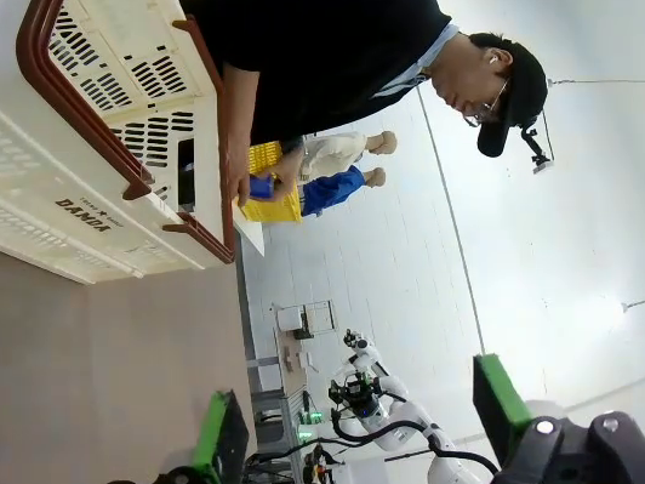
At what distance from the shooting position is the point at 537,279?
438.1 cm

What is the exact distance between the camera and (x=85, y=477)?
0.398 metres

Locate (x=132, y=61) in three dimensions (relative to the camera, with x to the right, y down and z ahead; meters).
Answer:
(-0.239, -0.225, 0.483)

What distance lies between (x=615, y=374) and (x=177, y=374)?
4933mm

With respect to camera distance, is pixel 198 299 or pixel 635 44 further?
pixel 635 44

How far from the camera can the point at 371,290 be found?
4.651 meters

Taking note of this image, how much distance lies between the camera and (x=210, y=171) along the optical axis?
1.750ft

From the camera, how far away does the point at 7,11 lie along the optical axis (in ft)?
0.512

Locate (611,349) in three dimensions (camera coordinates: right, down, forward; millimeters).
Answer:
(3207, 1195, 4040)

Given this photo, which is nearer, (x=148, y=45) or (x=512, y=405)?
(x=512, y=405)

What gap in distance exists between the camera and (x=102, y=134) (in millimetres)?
229

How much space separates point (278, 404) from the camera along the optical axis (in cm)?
283.1

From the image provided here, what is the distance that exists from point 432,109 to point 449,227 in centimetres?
147.3

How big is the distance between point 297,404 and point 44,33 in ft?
10.270

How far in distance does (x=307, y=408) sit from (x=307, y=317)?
0.804m

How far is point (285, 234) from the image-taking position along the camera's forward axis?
4.935 m

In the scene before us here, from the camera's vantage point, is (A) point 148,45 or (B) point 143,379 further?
(B) point 143,379

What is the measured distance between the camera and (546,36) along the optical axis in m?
4.604

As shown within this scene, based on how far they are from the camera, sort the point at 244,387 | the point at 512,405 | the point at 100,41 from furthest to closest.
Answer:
the point at 244,387
the point at 100,41
the point at 512,405

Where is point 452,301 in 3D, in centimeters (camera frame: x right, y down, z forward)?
(138.5, 63.2, 449.2)

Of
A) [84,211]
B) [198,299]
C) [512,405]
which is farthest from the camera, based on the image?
[198,299]

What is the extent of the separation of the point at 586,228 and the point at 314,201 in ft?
10.349

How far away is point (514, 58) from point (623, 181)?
4.705 metres
